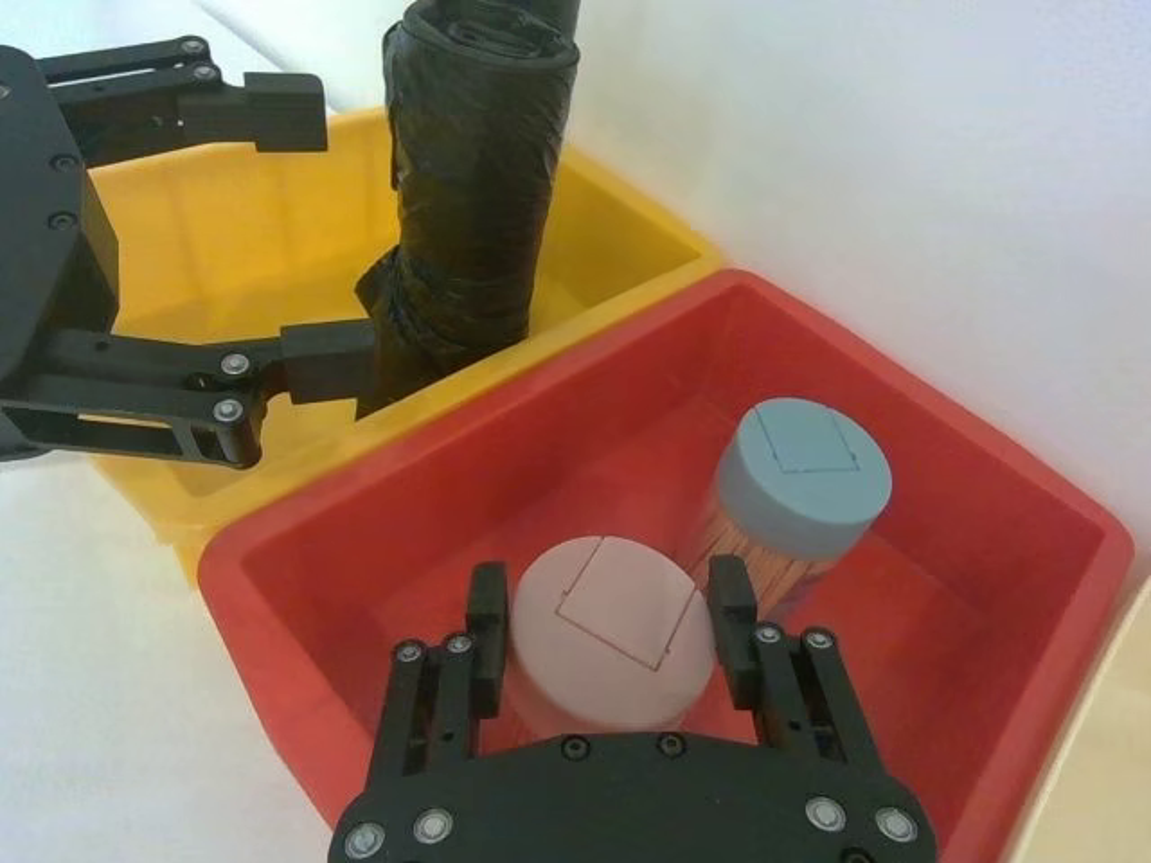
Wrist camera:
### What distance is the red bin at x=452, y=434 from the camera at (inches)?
8 in

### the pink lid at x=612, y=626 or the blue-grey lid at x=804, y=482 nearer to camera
The pink lid

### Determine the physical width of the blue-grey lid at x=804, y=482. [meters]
0.05 m

